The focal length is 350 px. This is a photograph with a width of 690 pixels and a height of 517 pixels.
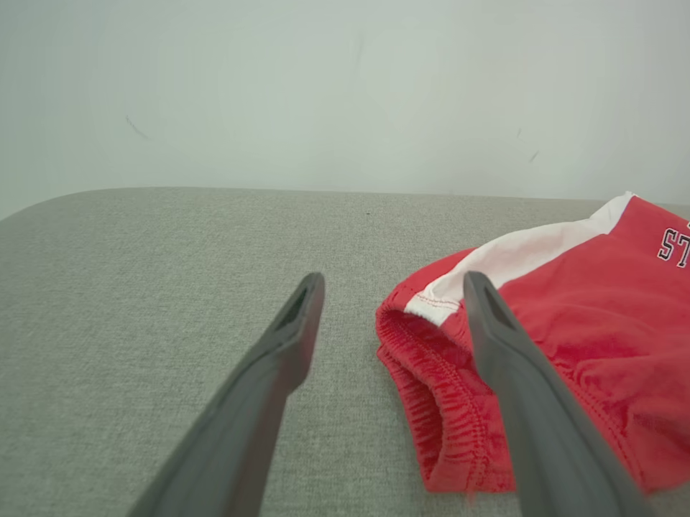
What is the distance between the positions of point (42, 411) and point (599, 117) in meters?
0.610

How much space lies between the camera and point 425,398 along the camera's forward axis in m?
0.145

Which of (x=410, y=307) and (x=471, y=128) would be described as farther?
(x=471, y=128)

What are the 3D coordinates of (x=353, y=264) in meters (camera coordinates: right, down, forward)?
(0.006, 0.004, 0.248)

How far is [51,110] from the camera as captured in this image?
48.0 cm

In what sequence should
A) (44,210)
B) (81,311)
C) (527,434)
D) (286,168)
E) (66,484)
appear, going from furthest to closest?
1. (286,168)
2. (44,210)
3. (81,311)
4. (66,484)
5. (527,434)

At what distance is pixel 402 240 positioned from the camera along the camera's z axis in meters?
0.271

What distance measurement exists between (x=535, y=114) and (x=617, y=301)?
357 millimetres

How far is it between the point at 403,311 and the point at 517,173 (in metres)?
0.428

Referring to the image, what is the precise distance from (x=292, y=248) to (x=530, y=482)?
0.226m

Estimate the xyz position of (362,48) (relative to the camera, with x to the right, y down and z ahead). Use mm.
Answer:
(21, -252, 413)

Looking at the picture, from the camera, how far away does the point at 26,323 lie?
0.724 feet

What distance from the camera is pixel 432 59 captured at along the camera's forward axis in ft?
1.355

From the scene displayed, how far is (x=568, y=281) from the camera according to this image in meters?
0.200

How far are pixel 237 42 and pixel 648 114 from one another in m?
0.546

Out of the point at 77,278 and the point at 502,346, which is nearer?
the point at 502,346

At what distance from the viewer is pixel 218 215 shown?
32.1cm

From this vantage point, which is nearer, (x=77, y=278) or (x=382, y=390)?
(x=382, y=390)

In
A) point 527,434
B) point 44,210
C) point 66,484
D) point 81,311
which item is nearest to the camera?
point 527,434

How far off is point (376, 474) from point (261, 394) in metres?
0.095

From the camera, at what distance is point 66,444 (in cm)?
15.9

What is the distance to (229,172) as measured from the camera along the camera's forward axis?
20.05 inches

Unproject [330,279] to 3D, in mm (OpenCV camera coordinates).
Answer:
(-9, 14, 236)
